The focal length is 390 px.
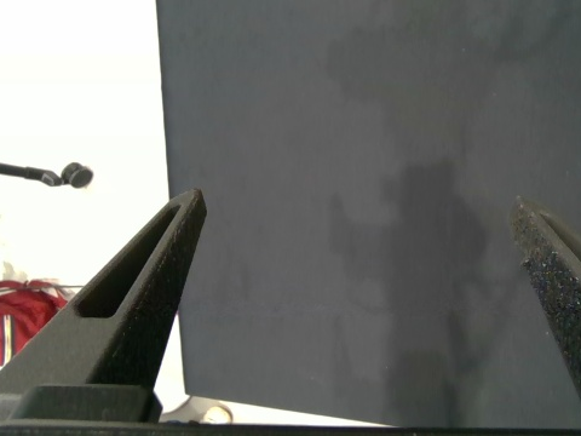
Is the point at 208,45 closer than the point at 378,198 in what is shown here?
No

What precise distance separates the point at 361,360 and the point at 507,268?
15.9 cm

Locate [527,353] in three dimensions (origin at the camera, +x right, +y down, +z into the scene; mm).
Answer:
(204, 117, 321)

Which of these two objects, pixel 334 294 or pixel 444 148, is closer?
pixel 444 148

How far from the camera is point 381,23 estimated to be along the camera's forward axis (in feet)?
1.052

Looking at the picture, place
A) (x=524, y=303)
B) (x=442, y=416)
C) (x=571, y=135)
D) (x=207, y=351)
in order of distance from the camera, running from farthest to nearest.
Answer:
(x=207, y=351) → (x=442, y=416) → (x=524, y=303) → (x=571, y=135)

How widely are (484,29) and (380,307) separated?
25.0 cm

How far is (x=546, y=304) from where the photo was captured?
9.8 cm

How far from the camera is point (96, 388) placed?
0.209 feet

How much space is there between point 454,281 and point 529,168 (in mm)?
112

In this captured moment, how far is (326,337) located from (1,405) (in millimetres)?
337

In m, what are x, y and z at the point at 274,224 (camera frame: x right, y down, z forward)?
(-0.015, 0.006, 0.381)

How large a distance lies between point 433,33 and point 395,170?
115mm

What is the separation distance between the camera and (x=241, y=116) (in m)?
0.374

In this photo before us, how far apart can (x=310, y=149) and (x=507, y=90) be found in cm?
17.0

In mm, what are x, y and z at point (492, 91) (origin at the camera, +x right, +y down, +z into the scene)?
(161, -101, 300)

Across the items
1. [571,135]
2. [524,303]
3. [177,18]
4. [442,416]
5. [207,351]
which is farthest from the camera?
[207,351]

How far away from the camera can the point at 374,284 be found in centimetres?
35.8

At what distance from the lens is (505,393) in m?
0.331

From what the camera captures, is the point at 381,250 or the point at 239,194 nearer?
the point at 381,250

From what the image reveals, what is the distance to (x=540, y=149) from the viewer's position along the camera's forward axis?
29.5cm

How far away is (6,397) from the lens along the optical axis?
65 millimetres

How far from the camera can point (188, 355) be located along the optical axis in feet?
1.436
